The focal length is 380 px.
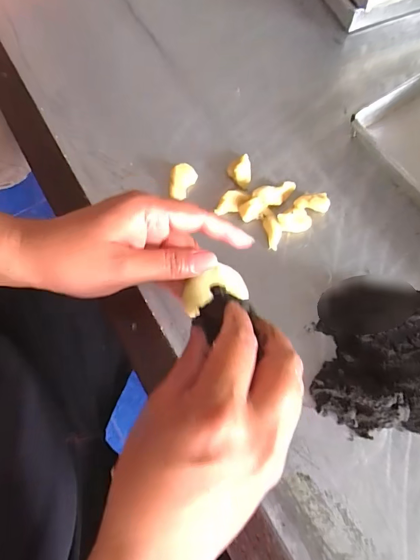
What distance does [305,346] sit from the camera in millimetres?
321

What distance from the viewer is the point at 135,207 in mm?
247

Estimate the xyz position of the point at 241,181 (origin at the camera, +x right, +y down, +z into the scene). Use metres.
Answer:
(0.031, -0.097, 0.370)

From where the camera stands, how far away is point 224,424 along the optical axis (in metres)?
0.18

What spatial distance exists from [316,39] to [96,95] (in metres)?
0.27

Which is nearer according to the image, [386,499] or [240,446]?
[240,446]

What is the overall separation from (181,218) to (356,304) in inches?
6.25

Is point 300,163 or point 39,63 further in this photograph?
point 39,63

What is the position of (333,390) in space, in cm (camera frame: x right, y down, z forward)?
(9.7, 8.7, 29.8)

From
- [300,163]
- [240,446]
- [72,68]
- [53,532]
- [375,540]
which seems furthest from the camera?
[72,68]

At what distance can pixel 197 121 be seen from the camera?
396mm

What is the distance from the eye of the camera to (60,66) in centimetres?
43.0

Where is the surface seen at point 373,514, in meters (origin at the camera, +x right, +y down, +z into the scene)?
(0.119, 0.171, 0.277)

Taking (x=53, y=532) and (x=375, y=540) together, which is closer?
(x=375, y=540)

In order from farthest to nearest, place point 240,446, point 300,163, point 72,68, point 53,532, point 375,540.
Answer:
point 72,68 > point 300,163 > point 53,532 > point 375,540 > point 240,446

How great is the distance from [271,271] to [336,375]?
104 millimetres

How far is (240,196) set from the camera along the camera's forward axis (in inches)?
14.01

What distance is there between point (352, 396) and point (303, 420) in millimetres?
42

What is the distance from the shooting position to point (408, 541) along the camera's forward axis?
0.27 m

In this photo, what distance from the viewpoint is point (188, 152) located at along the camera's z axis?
1.249 ft

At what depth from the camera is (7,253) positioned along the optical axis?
24.3 cm

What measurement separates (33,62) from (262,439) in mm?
462

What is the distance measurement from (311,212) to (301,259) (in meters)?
0.05
